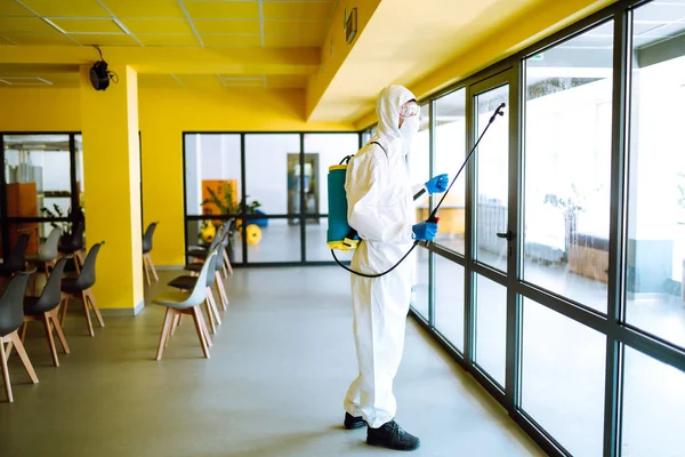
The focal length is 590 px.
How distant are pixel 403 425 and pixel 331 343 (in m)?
1.74

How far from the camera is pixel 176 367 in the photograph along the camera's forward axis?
14.3 ft

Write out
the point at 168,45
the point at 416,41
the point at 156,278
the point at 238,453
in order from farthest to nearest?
the point at 156,278
the point at 168,45
the point at 416,41
the point at 238,453

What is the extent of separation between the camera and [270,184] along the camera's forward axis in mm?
9383

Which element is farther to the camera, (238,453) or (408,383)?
(408,383)

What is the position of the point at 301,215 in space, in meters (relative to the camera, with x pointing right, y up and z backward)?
(-0.64, 0.21, -9.39)

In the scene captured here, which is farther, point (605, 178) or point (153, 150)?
point (153, 150)

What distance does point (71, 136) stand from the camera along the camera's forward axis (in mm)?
8617

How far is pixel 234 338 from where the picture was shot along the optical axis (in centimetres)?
512

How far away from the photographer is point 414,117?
3.09 meters

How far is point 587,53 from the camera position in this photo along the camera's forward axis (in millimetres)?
2689

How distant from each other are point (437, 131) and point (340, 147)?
460 cm

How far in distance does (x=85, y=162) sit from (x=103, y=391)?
2.81m

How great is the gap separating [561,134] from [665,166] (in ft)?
2.79

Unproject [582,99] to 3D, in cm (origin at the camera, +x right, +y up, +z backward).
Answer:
(111, 59, -273)

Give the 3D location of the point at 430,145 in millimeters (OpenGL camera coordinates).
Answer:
(777, 727, -5191)

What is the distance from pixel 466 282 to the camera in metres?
4.25

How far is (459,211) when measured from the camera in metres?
5.48

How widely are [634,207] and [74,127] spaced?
8.17 meters

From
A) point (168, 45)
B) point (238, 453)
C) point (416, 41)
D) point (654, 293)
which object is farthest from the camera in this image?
point (168, 45)

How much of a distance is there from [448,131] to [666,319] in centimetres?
304

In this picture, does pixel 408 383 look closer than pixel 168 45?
Yes

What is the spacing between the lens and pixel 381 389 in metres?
3.05
